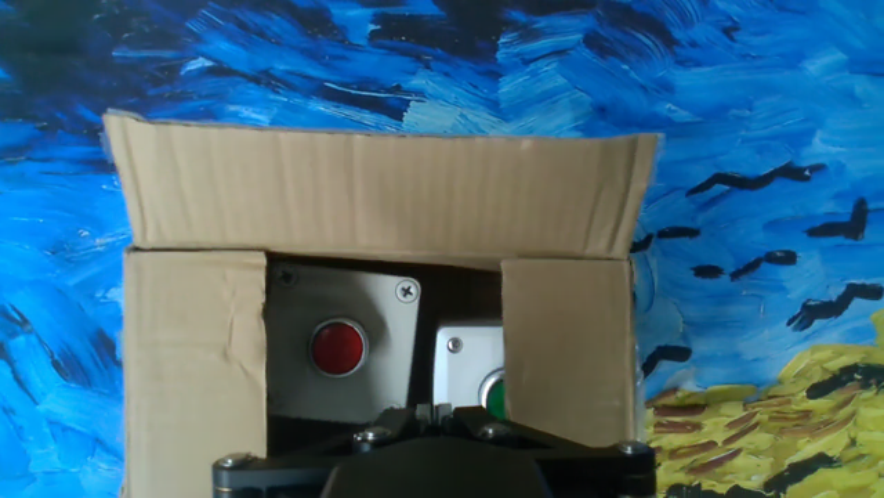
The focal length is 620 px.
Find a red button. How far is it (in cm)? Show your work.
Location: (339, 339)
Edges: (311, 348), (365, 348)
Size in pixels = 365 - 311 = 54 px
True size ≈ 2.5 cm
Distance from the camera = focal length * true size / size in pixels = 620 * 2.5 / 54 = 28.7 cm
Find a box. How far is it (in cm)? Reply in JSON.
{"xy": [520, 206], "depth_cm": 24.5}
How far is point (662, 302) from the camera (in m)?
0.40
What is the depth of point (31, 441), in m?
0.38
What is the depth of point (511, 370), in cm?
25.3
